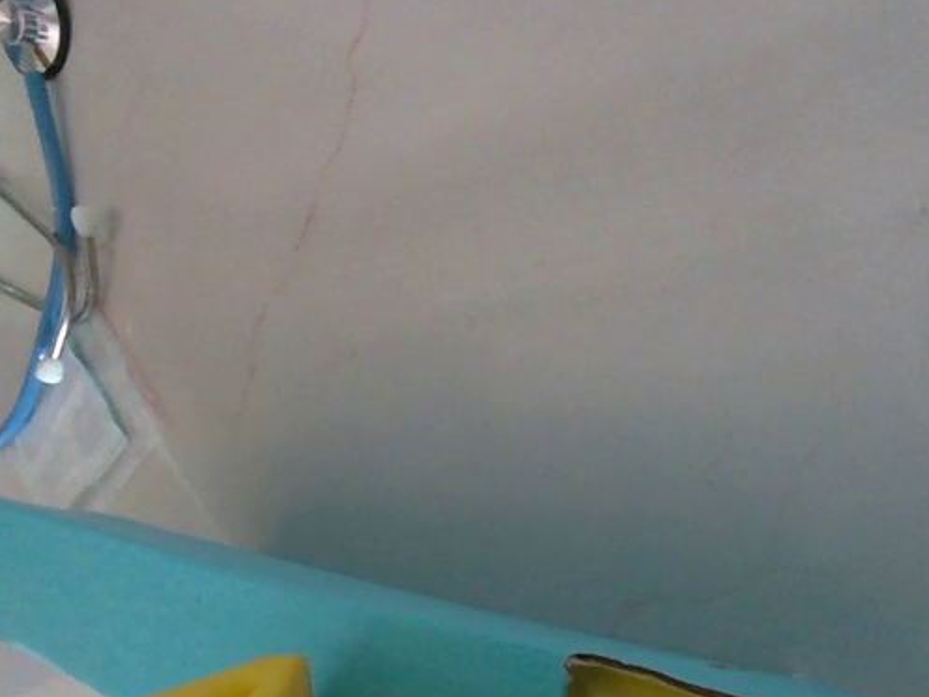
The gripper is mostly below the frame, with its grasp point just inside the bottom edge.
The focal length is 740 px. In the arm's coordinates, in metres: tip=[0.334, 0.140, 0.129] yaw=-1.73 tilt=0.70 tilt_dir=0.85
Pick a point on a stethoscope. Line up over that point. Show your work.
Stethoscope: pixel (32, 10)
Going straight down, the gripper lands at: (440, 694)
Gap right in the picture ≈ -0.299 m
Gap up in the picture ≈ 0.193 m
Picture right, in the arm's axes = (cos(yaw), sin(yaw)) = (cos(-1.73), sin(-1.73)) = (-0.159, -0.987)
Picture up, in the arm's axes = (-sin(yaw), cos(yaw)) = (0.987, -0.159)
Move = gap right · picture right + gap up · picture up = -0.299 · (-0.159, -0.987) + 0.193 · (0.987, -0.159) = (0.238, 0.264) m
New position = tip + move = (0.334, 0.140) + (0.238, 0.264) = (0.572, 0.404) m
Length of the move = √(0.238² + 0.264²) = 0.355 m
Already lined up (within 0.02 m)? 0.355 ≥ 0.02, so no
